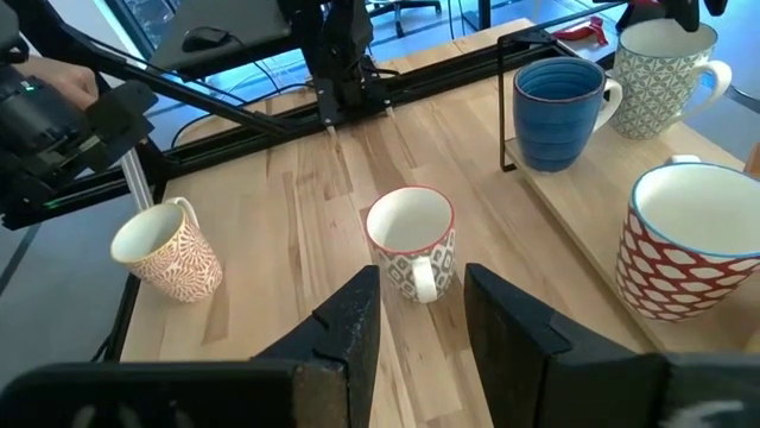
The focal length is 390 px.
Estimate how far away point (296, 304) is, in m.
0.45
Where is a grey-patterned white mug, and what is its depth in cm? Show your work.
Pixel: (410, 219)
Endpoints: (410, 187), (410, 299)
Apparent span = 299 - 187 = 112 px
Real span: about 11.4 cm
Depth = focal length * real span / apparent span = 390 * 11.4 / 112 = 39.7 cm
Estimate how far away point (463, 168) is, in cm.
54.5
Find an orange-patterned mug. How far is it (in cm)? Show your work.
Pixel: (183, 272)
Endpoints: (142, 212), (185, 301)
Apparent span = sqrt((185 - 142)^2 + (301 - 212)^2) = 99 px
Real span: about 11.7 cm
Depth = focal length * real span / apparent span = 390 * 11.7 / 99 = 46.1 cm
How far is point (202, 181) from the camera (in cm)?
65.7
